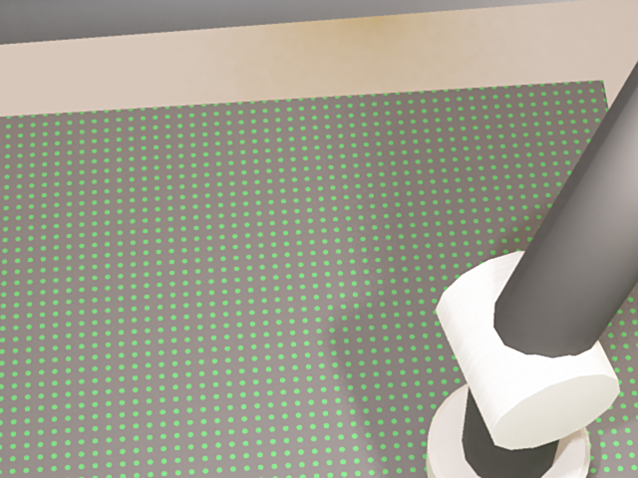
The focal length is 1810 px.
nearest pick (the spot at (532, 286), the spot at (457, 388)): spot at (532, 286)
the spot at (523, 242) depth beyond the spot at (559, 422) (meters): 0.25
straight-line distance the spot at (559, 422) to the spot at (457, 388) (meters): 0.19
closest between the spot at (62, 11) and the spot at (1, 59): spot at (62, 11)
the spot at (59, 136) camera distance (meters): 1.44
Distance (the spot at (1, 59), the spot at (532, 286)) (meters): 1.54
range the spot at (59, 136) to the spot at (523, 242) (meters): 0.38
